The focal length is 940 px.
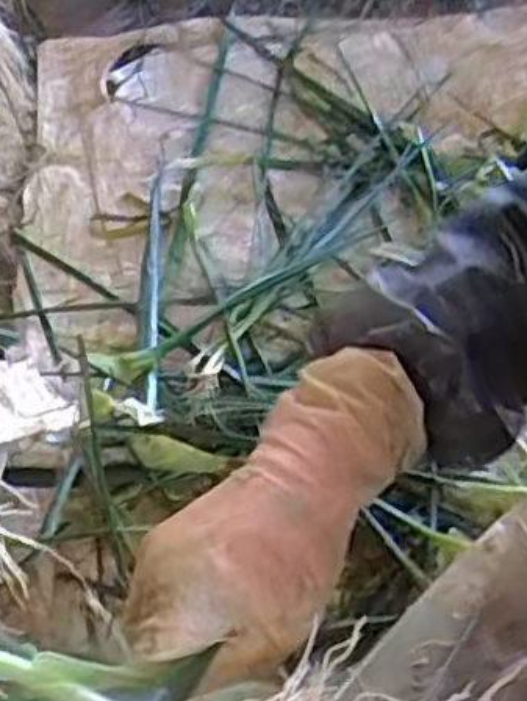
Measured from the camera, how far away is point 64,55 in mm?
1253

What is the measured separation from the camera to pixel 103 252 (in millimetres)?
1045

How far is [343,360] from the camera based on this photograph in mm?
397

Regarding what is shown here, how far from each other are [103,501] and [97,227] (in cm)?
35.6

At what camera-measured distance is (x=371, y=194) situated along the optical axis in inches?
42.64

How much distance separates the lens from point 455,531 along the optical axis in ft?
2.576

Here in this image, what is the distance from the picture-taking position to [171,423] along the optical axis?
2.824 ft

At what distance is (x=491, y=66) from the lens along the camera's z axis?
3.982 ft

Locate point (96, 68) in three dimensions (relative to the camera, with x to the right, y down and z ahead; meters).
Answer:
(-0.223, -0.375, 1.246)

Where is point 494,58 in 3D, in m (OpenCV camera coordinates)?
(0.292, -0.370, 1.221)

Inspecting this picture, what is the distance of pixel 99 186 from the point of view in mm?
1109

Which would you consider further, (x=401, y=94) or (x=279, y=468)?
(x=401, y=94)

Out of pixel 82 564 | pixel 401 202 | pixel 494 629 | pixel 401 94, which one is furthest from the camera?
pixel 401 94

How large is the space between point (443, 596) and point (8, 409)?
0.290 meters

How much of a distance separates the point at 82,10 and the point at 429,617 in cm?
110.3

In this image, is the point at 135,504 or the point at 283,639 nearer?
the point at 283,639

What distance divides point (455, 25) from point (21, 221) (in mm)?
641

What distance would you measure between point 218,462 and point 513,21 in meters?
0.768

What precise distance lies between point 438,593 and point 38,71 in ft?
3.189

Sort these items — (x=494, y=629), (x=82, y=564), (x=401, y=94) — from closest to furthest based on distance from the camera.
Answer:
(x=494, y=629), (x=82, y=564), (x=401, y=94)

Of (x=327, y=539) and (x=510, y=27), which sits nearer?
(x=327, y=539)

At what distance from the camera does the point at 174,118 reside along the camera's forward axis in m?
1.179

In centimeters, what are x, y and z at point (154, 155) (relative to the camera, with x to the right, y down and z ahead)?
(-13.5, -23.8, 115.0)
